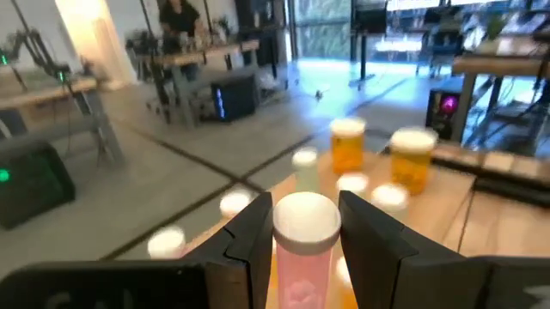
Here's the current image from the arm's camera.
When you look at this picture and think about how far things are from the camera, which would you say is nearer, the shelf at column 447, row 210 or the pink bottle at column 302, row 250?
The pink bottle is closest.
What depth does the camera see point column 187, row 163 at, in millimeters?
2529 mm.
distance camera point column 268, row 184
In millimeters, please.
Maybe 2108 mm.
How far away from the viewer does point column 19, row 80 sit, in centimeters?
Its depth is about 218.6 cm.
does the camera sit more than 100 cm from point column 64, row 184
yes
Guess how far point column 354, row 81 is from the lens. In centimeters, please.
I'd say 433.9 cm.
